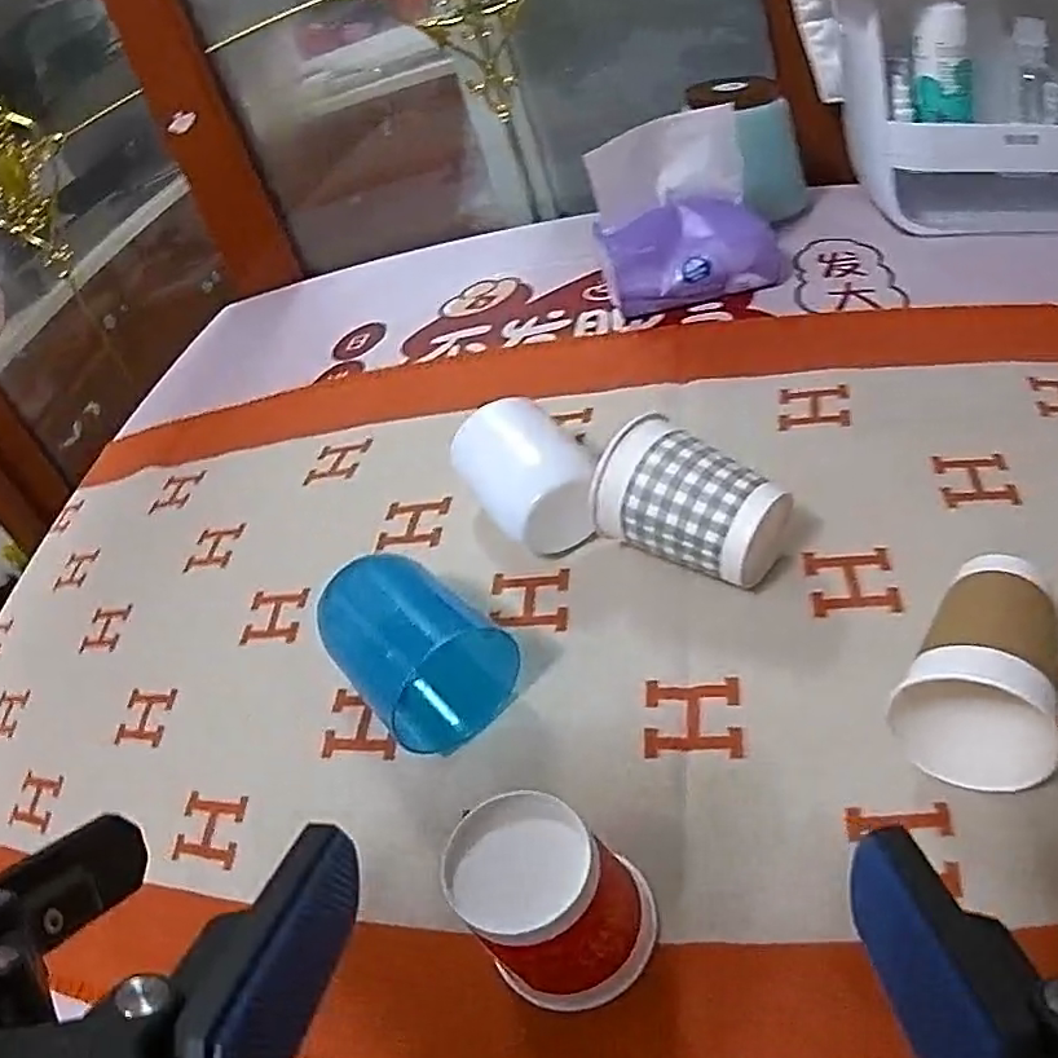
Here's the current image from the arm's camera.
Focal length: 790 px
Query: Suppose someone mistakenly exchanged the positions of the brown paper cup at <986, 692> and the blue plastic cup at <417, 660>. Would the blue plastic cup at <417, 660> end up on the right or left of the brown paper cup at <986, 692> from this camera's view?
Result: right
Query: Would someone who claims the tissue pack lies right of the image centre be mistaken?
Result: no
Query: If this photo were mirrored top-to-bottom, would the brown paper cup at <986, 692> appear on the right or left of the white cup at <527, 492>?
Result: right
Query: If the photo were rotated a quarter turn clockwise, would the white storage box at <986, 97> end up nearer the top or bottom?
Result: bottom
